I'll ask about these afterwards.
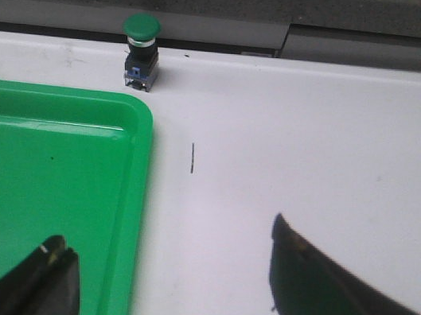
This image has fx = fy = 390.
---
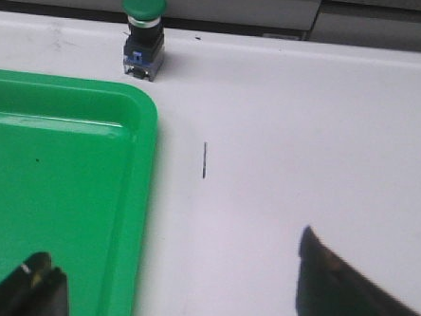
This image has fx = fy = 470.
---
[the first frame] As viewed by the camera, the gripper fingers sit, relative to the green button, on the right.
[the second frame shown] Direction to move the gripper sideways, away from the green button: right.
